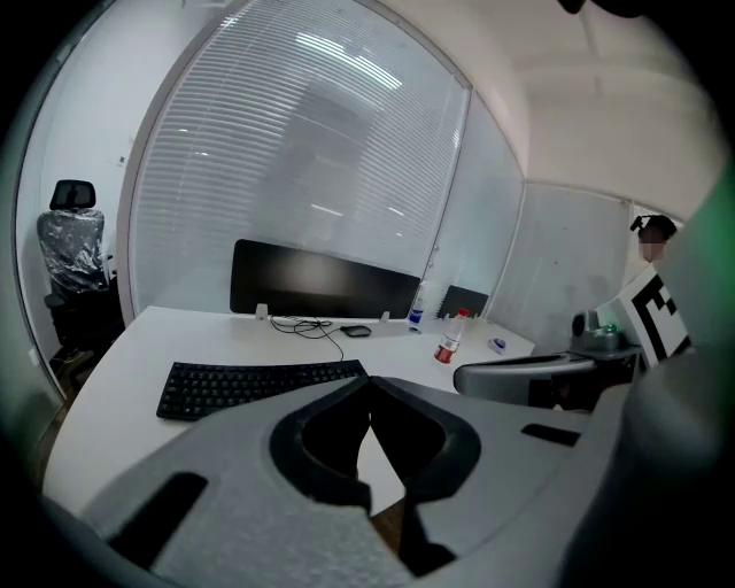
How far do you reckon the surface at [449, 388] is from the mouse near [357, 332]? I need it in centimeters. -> 37.1 cm.
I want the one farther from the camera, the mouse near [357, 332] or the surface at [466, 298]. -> The surface at [466, 298].
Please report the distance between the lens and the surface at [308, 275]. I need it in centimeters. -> 57.3 cm.
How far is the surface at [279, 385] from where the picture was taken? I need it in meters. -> 0.306 m.
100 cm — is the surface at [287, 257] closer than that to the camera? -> Yes.
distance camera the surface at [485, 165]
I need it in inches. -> 35.9 in.
